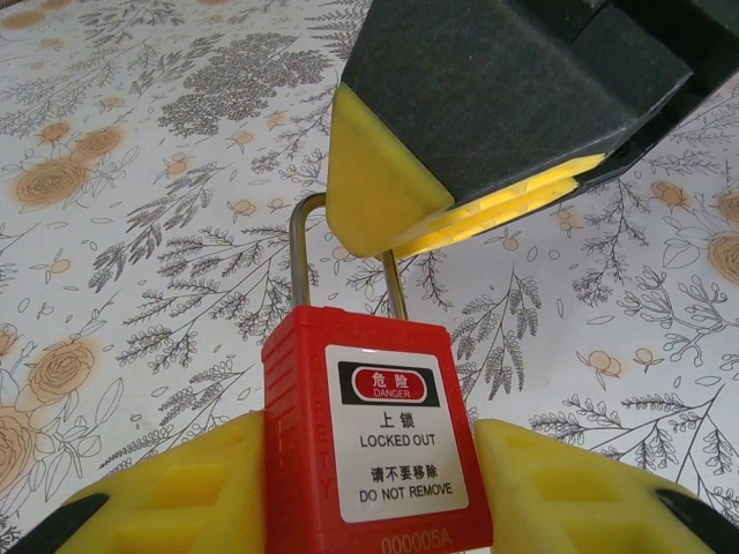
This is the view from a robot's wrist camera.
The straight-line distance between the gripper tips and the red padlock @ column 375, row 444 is 15 millimeters.
